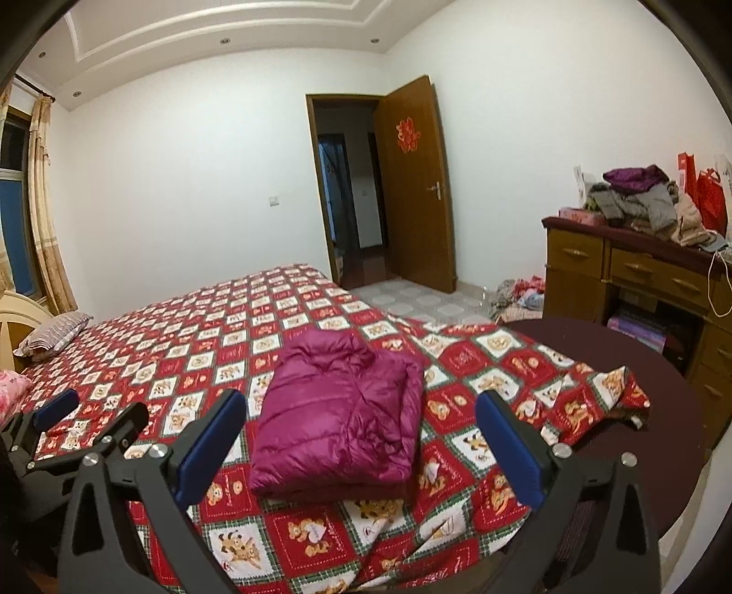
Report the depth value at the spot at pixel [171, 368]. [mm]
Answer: 643 millimeters
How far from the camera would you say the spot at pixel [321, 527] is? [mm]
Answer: 266 millimeters
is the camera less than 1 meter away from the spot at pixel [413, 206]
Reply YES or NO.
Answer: NO
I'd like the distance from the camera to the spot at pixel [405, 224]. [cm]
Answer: 280 centimeters
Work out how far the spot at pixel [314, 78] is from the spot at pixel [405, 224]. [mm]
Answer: 1851 millimeters
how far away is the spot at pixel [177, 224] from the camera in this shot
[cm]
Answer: 198 centimeters
